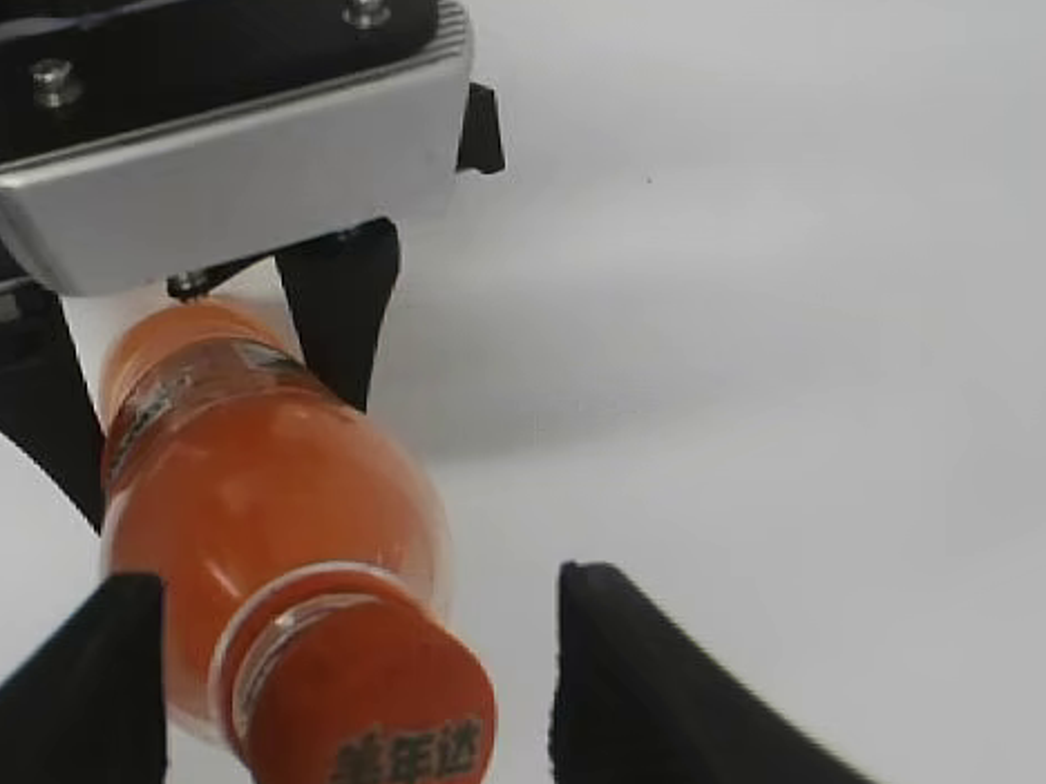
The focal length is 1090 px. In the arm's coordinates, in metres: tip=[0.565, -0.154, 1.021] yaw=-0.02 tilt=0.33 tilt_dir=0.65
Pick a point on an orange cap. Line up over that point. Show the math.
Orange cap: pixel (369, 727)
Going straight down, the gripper lands at: (367, 658)
Gap right in the image: about -0.002 m
Gap up in the image: about -0.004 m
Image right, in the arm's axes = (cos(yaw), sin(yaw)) = (cos(-0.02), sin(-0.02)) = (1.000, -0.020)
Image up, in the arm's axes = (-sin(yaw), cos(yaw)) = (0.020, 1.000)
Move = gap right * image right + gap up * image up = -0.002 * (1.000, -0.020) + (-0.004) * (0.020, 1.000) = (-0.002, -0.004) m
Target = tip + move = (0.565, -0.154) + (-0.002, -0.004) = (0.563, -0.158) m
Length of the move = sqrt((-0.002)^2 + (-0.004)^2) = 0.004 m
Lined up before the move (within 0.02 m)? 0.004 < 0.02, so yes
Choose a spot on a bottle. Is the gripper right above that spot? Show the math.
Bottle: pixel (287, 523)
Going straight down, the gripper lands at: (367, 658)
Gap right in the image: about -0.002 m
Gap up in the image: about 0.006 m
Image right, in the arm's axes = (cos(yaw), sin(yaw)) = (cos(-0.02), sin(-0.02)) = (1.000, -0.020)
Image up, in the arm's axes = (-sin(yaw), cos(yaw)) = (0.020, 1.000)
Move = gap right * image right + gap up * image up = -0.002 * (1.000, -0.020) + 0.006 * (0.020, 1.000) = (-0.002, 0.006) m
Target = tip + move = (0.565, -0.154) + (-0.002, 0.006) = (0.563, -0.148) m
Length of the move = sqrt((-0.002)^2 + 0.006^2) = 0.006 m
Lined up (within 0.02 m)? 0.006 < 0.02, so yes
